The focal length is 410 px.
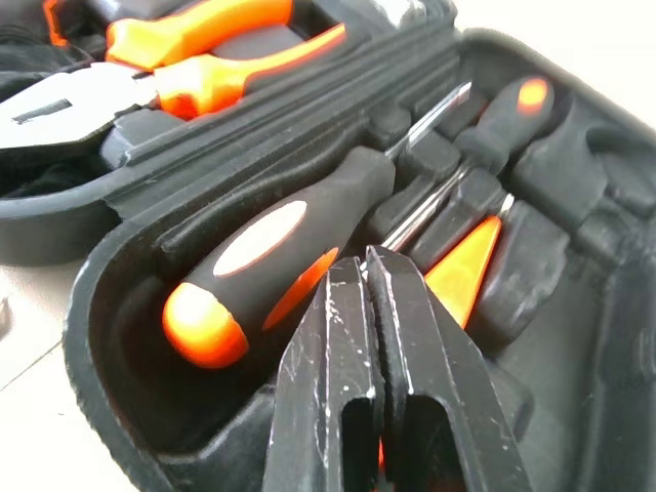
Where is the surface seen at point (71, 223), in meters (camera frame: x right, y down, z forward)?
(-0.059, -0.005, 0.090)

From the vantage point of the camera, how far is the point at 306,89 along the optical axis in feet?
0.444

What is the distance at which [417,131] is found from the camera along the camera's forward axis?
0.490 feet

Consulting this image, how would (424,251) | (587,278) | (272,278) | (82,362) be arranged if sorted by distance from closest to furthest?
(82,362) → (272,278) → (424,251) → (587,278)

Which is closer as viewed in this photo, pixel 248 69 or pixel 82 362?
pixel 82 362

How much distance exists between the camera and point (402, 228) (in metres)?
0.124

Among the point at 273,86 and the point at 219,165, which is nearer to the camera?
the point at 219,165

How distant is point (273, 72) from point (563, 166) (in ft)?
0.385

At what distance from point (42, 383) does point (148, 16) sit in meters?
0.119

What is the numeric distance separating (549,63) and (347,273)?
0.180 m

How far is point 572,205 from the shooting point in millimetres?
154

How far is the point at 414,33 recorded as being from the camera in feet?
0.584

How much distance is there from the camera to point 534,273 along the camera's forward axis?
0.121m

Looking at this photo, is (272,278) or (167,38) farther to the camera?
(167,38)

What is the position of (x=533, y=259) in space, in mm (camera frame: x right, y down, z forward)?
(63, 4, 124)

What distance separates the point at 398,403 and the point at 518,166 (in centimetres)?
13.0

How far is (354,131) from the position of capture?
0.136 meters

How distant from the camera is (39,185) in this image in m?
0.100

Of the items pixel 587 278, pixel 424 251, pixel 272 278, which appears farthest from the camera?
pixel 587 278

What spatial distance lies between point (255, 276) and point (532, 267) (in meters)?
0.084

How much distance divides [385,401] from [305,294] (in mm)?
50

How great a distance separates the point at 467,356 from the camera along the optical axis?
62mm

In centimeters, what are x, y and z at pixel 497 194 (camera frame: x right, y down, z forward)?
(5.7, -1.8, 13.6)
